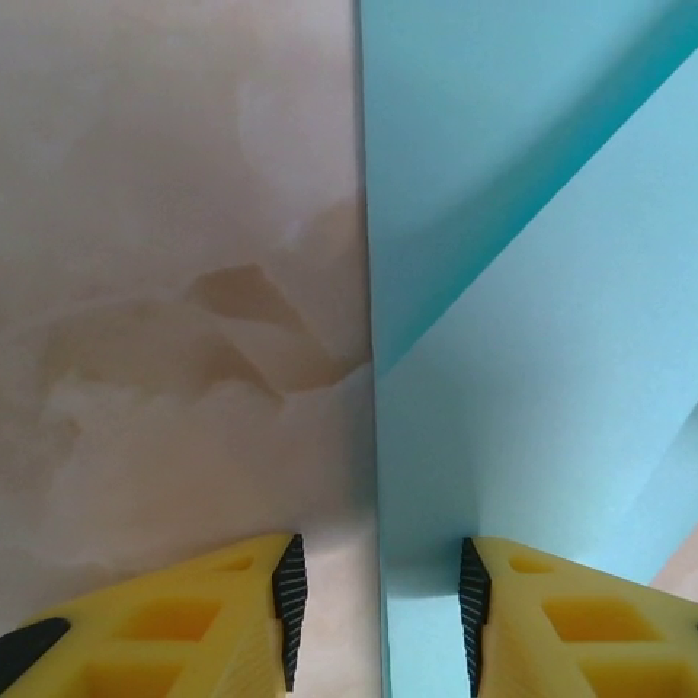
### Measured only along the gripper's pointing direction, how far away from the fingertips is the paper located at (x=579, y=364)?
2.2 centimeters

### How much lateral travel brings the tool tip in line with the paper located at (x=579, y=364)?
3.5 centimeters right

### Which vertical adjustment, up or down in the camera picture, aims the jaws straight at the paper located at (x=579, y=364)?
up

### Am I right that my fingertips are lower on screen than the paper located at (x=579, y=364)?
yes

